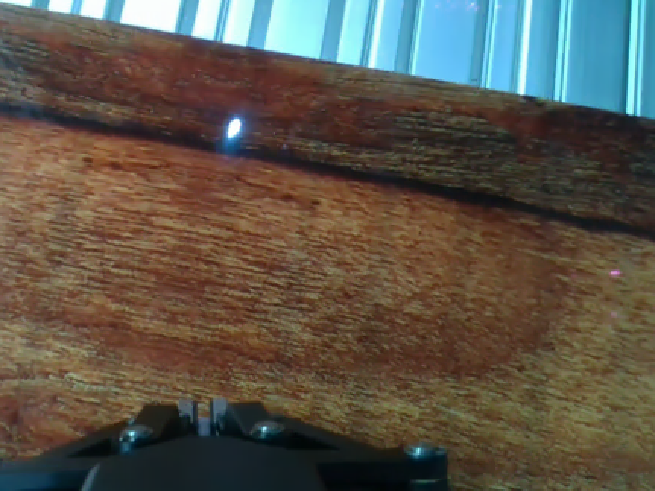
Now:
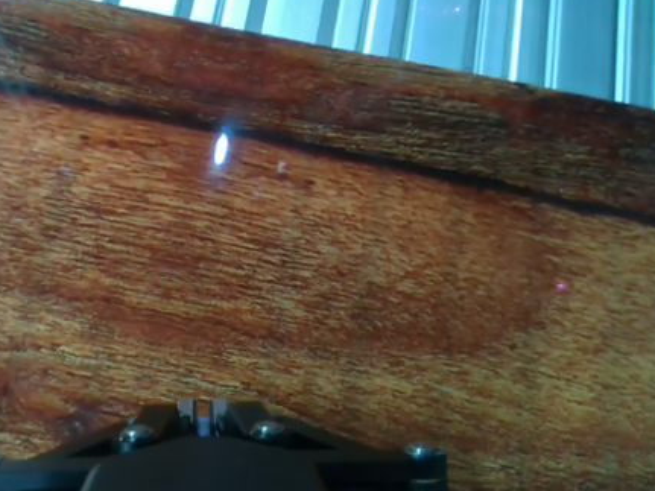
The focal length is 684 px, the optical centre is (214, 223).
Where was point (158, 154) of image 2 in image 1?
[162, 176]
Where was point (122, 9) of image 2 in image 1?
[123, 27]
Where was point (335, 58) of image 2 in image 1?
[339, 74]
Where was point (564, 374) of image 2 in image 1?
[573, 396]
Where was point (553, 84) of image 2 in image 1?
[563, 97]
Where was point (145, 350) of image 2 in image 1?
[152, 376]
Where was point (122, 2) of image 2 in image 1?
[123, 19]
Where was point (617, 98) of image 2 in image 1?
[629, 111]
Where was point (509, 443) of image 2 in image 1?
[517, 465]
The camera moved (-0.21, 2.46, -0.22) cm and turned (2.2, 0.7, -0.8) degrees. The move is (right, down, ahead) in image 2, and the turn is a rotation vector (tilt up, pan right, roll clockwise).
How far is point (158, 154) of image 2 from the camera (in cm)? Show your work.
In image 1: (162, 176)
Lens distortion: small
With the camera's turn undone = (162, 176) rotated by (-2.2, -0.7, 0.8) degrees = (154, 202)
Shift in y = 202 - 154 = 48 px
Pixels from centre = 202 - 223 = -21 px
Depth = (focal length · move down - pixels from centre · move ahead) / shift = (684 · 2.46 - (-21) · (-0.22)) / 48 = (1682.64 - 4.62) / 48 = 1678.02 / 48 = 35.0 cm
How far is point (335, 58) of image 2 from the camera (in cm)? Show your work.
In image 1: (339, 74)
Lens distortion: small
With the camera's turn undone = (339, 74) rotated by (-2.2, -0.7, 0.8) degrees = (331, 103)
Shift in y = 103 - 58 = 45 px
Pixels from centre = 103 - 223 = -120 px
Depth = (focal length · move down - pixels from centre · move ahead) / shift = (684 · 2.46 - (-120) · (-0.22)) / 45 = (1682.64 - 26.4) / 45 = 1656.24 / 45 = 36.8 cm
